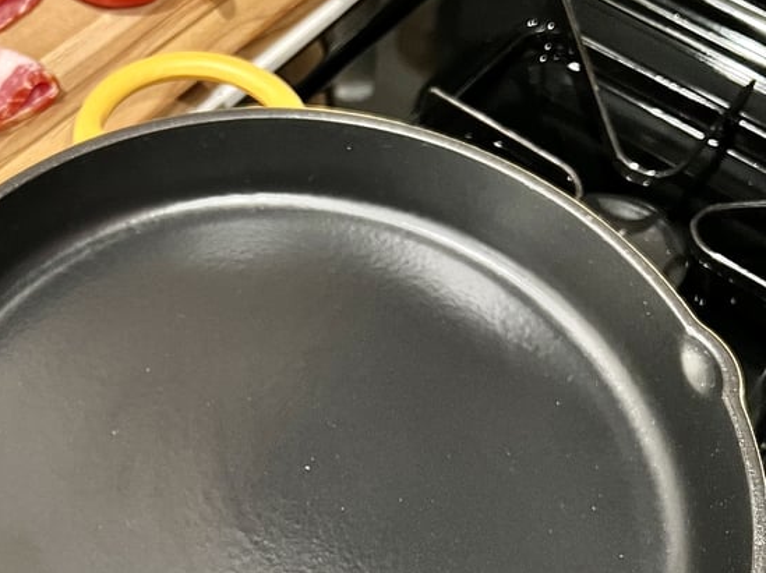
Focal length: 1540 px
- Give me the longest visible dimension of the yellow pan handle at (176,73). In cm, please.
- The overall length of the yellow pan handle at (176,73) works out to 8.2 cm.
